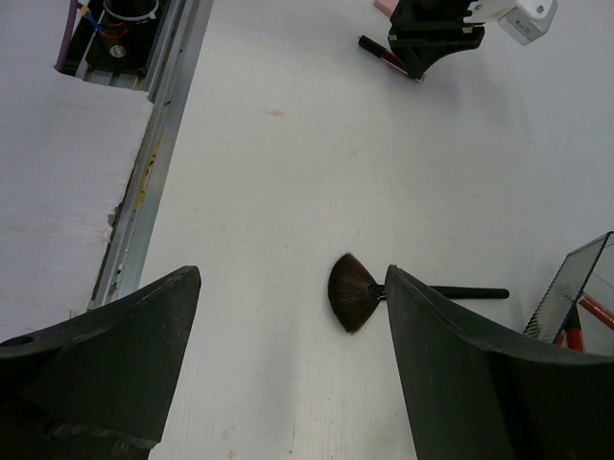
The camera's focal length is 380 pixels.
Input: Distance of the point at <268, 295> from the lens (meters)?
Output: 0.363 m, roughly.
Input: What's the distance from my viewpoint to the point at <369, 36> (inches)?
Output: Somewhere near 20.8 in.
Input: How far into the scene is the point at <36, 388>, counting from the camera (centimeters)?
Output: About 6.2 cm.
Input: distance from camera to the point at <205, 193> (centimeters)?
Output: 39.9 cm, roughly.
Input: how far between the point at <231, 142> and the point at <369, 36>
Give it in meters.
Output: Looks like 0.267 m.
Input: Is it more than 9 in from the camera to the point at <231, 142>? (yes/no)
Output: yes
